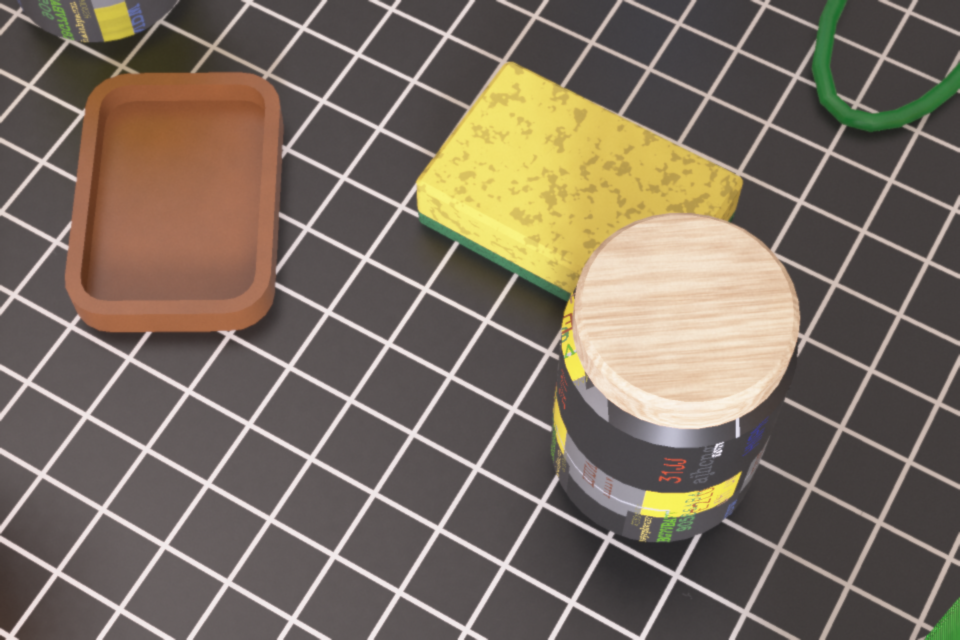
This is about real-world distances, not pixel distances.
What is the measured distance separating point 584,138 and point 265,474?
15.8 cm

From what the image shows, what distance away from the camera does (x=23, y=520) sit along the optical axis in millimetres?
528

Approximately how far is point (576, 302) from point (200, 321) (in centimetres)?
15.9

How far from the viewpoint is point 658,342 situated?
443mm

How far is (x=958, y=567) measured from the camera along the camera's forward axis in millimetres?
522

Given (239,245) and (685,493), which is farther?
(239,245)

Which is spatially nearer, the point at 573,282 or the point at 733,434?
the point at 733,434

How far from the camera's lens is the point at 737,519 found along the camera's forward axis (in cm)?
52.9

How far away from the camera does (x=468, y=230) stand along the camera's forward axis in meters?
0.563

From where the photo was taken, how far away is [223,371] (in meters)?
0.553

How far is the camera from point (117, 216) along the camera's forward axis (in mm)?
577

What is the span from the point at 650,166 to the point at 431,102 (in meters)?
0.092

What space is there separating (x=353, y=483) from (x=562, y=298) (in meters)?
0.097

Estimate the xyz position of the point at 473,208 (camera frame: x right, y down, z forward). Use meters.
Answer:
(-0.002, -0.038, 0.552)

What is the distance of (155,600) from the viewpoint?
51.6 centimetres

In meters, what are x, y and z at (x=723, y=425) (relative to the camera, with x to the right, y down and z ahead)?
(0.067, 0.029, 0.450)

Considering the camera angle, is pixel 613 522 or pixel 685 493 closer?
pixel 685 493
